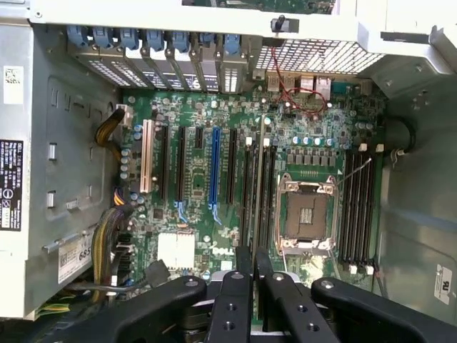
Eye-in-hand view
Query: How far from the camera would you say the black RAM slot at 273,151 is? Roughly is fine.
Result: roughly 13 in
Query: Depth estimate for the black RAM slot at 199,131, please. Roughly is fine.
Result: roughly 13 in
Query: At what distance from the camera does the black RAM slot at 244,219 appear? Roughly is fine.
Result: roughly 14 in
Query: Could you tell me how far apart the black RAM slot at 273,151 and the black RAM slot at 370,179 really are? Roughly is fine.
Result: roughly 5 in
